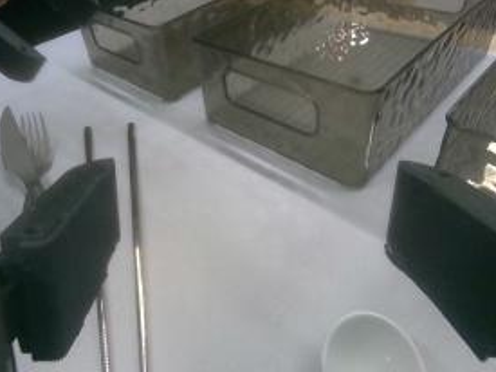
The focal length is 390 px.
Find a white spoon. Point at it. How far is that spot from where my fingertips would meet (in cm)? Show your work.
Where the fingertips would meet: at (248, 178), depth ≈ 11.2 cm
White spoon: at (370, 345), depth ≈ 17.1 cm
Forward = object depth - fingertip depth = 17.1 - 11.2 = 5.9 cm
Right of the fingertips ≈ 5.8 cm
Down from the fingertips ≈ 7.7 cm
Distance = √(forward² + right² + down²) = √(5.9² + 5.8² + 7.7²) = 11.3 cm
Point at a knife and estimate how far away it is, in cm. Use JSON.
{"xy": [11, 148], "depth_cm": 31.6}
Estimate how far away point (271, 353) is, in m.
0.189
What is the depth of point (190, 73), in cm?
37.9
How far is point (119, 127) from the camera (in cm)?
35.6
